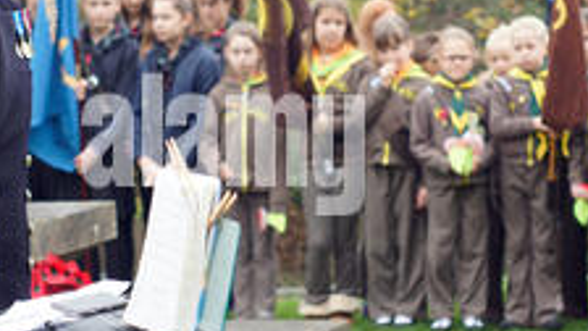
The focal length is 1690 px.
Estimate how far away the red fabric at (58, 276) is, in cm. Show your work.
Opposite edges: (30, 285), (91, 275)
Real size: about 24.0 cm
Size in the image = sqrt((91 - 30)^2 + (285 - 275)^2) = 62 px
Depth = focal length * real size / size in the image = 1690 * 24.0 / 62 = 654.2 cm
